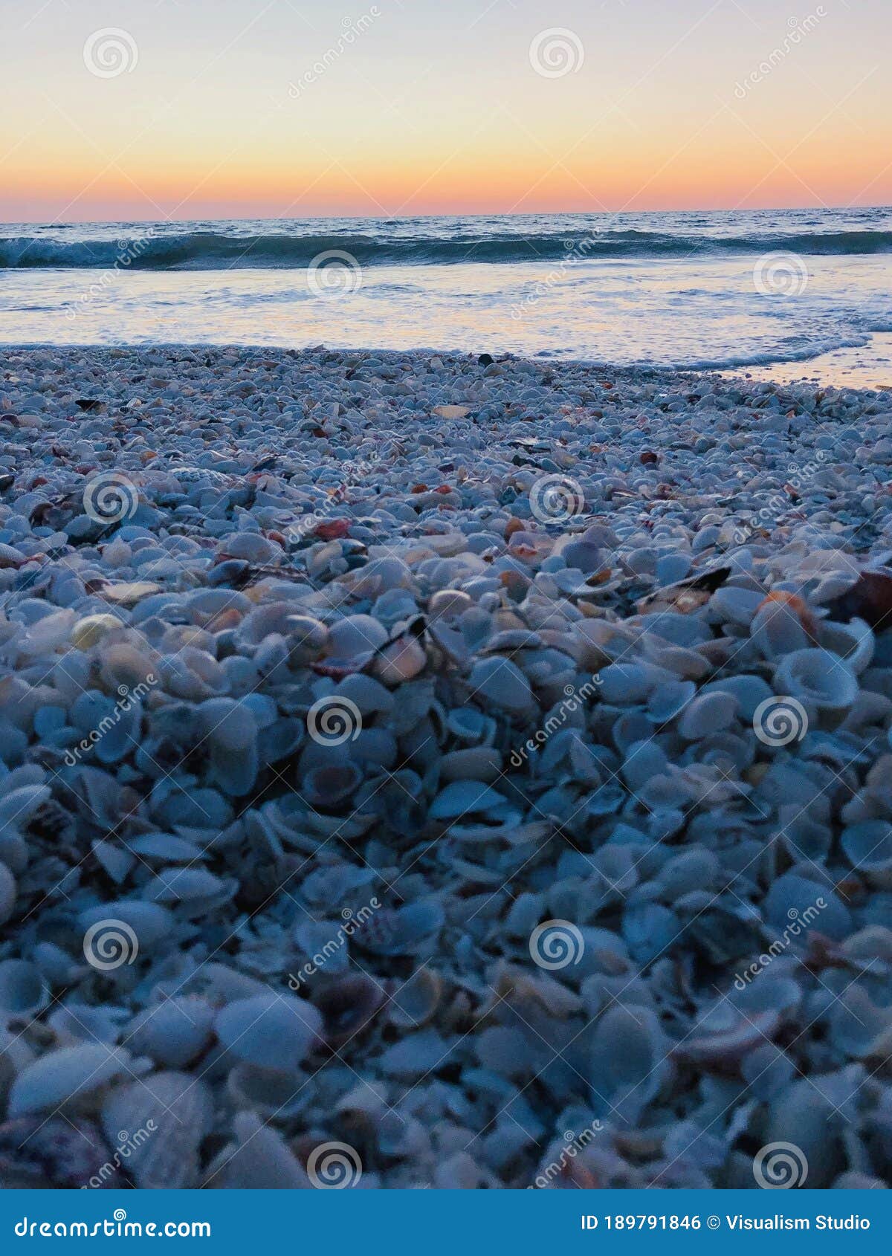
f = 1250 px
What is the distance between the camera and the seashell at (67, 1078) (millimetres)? ~295 mm
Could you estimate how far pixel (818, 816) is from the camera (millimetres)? ~361 mm
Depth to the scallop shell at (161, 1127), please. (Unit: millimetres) ~288 mm
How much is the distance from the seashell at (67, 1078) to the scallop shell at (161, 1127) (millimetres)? ~26 mm
